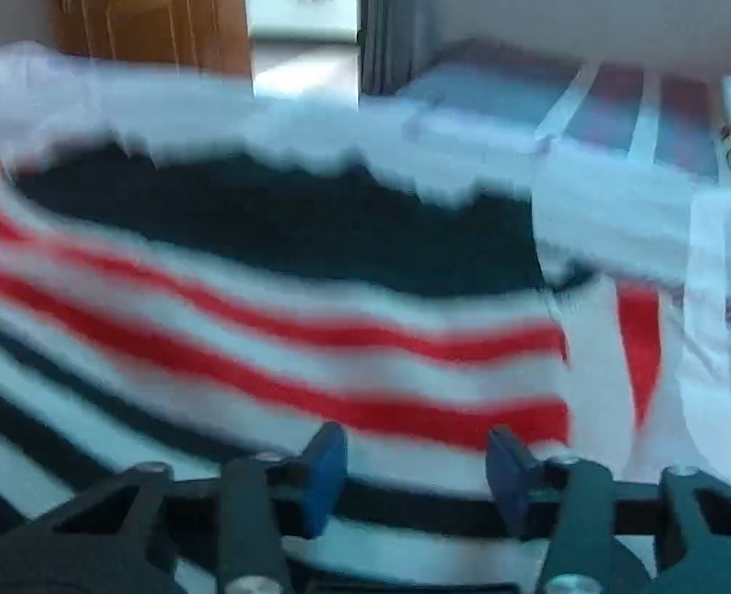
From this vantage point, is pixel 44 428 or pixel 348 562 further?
pixel 44 428

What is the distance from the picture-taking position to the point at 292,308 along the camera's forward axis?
0.781 ft

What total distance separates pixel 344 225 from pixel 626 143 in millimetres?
1020

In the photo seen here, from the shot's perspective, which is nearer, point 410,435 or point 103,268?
point 410,435

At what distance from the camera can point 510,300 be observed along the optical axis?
9.11 inches

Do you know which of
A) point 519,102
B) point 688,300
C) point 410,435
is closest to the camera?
point 410,435

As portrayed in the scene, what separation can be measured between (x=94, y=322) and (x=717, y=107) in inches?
66.41

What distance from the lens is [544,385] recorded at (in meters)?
0.192

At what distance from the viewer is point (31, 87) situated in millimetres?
585

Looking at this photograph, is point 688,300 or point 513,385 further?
point 688,300

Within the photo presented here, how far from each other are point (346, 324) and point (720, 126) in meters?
1.416

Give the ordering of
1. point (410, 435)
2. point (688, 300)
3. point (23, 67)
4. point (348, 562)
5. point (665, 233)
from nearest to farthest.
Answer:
point (348, 562), point (410, 435), point (688, 300), point (665, 233), point (23, 67)

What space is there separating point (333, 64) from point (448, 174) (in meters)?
3.227

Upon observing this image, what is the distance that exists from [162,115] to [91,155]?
9.6cm

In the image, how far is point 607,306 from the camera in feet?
0.717

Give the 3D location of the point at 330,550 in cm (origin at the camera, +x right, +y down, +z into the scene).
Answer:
(-1.2, 8.0, 15.7)

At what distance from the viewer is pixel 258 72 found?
3116 mm

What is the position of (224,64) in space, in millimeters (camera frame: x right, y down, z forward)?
(-678, -1084, 2316)

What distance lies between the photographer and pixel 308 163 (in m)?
0.355

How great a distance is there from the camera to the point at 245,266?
0.879 ft

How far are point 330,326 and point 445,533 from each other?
101 millimetres

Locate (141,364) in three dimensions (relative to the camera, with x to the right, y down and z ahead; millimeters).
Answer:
(-94, 27, 211)

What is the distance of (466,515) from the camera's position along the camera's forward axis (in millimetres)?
160
